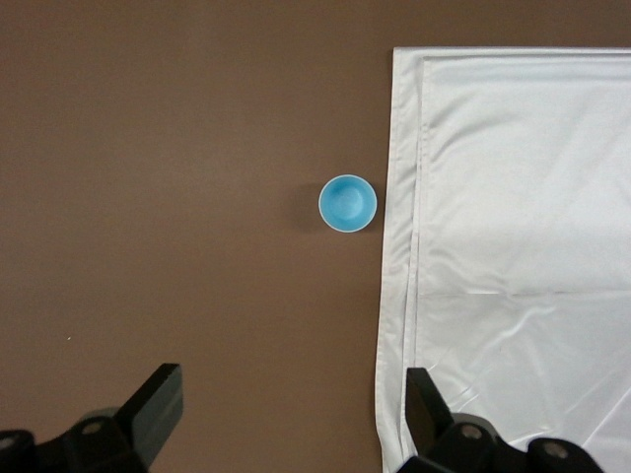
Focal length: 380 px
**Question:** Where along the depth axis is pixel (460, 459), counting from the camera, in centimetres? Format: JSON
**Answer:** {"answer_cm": 9.3}

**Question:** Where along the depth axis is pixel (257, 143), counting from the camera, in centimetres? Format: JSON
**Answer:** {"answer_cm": 58.7}

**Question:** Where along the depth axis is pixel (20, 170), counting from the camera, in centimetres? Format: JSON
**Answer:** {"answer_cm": 60.8}

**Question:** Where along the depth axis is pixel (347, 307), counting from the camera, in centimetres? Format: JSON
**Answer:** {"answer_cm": 60.8}

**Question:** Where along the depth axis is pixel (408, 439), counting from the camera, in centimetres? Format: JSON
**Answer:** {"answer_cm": 62.3}

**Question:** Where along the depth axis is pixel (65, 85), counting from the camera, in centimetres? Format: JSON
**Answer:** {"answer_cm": 59.0}

